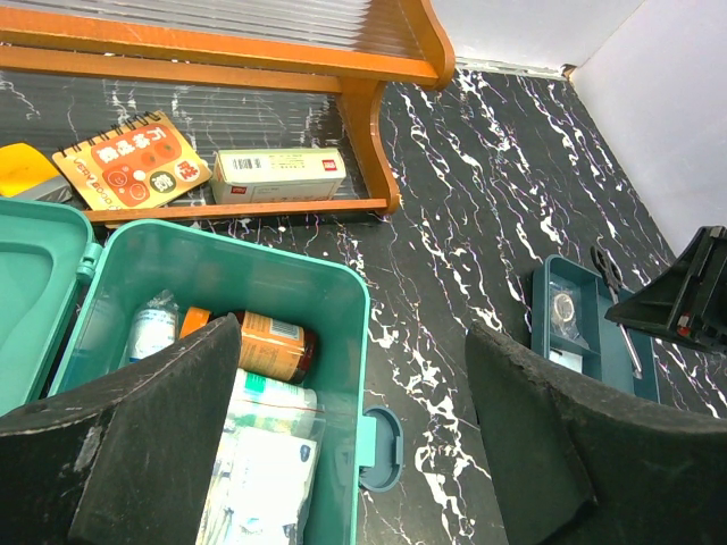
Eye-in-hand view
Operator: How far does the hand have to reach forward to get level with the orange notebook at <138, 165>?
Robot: About 24.1cm.
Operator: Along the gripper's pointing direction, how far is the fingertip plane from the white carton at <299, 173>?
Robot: Looks like 24.3cm.
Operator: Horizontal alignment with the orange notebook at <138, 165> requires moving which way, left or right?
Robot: The orange notebook at <138, 165>? left.
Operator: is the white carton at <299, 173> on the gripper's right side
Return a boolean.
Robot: false
